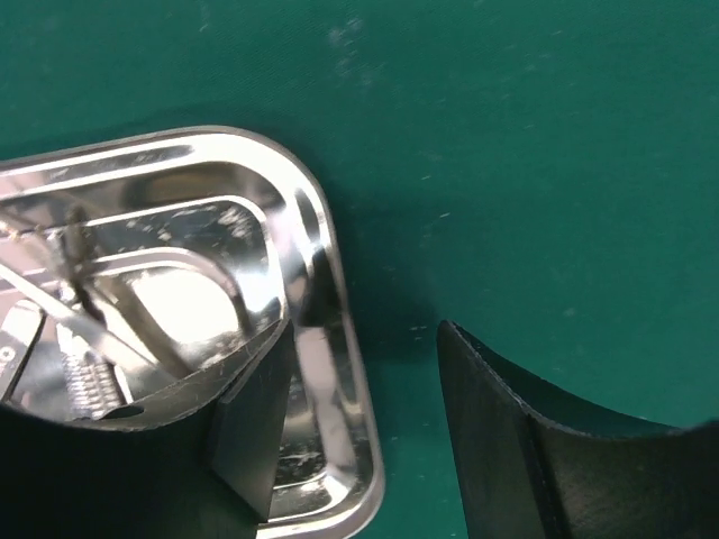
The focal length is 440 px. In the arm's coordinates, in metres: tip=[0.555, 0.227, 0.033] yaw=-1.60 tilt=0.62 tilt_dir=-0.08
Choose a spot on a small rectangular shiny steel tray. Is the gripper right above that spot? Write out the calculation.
Small rectangular shiny steel tray: pixel (203, 212)
Going straight down, the gripper lands at: (363, 320)
Offset right in the picture ≈ -0.051 m
Offset up in the picture ≈ 0.039 m
Picture right, in the arm's axes = (cos(yaw), sin(yaw)) = (cos(-1.60), sin(-1.60)) = (-0.029, -1.000)
Picture up, in the arm's axes = (-sin(yaw), cos(yaw)) = (1.000, -0.029)
Move = offset right × picture right + offset up × picture up = -0.051 × (-0.029, -1.000) + 0.039 × (1.000, -0.029) = (0.040, 0.050) m
New position = tip + move = (0.555, 0.227) + (0.040, 0.050) = (0.595, 0.277) m
Distance to move = √(0.040² + 0.050²) = 0.064 m
Lined up (within 0.02 m)? 0.064 ≥ 0.02, so no
